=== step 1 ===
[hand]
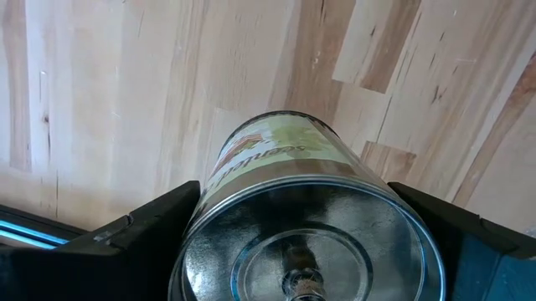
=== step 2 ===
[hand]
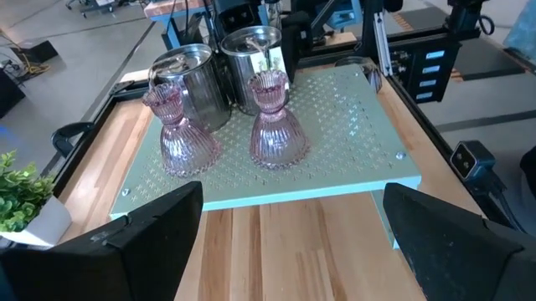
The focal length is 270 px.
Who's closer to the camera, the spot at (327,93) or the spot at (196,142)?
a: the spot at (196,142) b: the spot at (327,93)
a
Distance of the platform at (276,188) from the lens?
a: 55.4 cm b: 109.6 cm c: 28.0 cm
c
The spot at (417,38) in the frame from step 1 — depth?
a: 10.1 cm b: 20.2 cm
b
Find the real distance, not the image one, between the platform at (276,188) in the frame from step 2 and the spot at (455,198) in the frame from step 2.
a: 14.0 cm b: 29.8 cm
b
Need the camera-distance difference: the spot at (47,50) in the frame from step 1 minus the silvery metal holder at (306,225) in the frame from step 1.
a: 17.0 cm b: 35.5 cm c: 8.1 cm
a
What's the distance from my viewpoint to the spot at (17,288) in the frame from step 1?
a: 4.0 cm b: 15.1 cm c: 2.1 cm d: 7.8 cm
a
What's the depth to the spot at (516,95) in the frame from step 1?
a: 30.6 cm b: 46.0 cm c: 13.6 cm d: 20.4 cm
d
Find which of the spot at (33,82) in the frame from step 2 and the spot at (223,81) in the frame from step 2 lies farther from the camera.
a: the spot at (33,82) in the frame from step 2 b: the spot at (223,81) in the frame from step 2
a
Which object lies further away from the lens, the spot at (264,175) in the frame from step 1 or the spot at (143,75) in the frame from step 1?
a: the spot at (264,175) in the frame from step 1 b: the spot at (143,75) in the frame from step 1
b
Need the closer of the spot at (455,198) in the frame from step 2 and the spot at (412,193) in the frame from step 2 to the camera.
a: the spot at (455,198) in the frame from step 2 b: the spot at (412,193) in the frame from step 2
b
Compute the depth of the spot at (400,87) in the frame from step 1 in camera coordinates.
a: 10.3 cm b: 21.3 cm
b
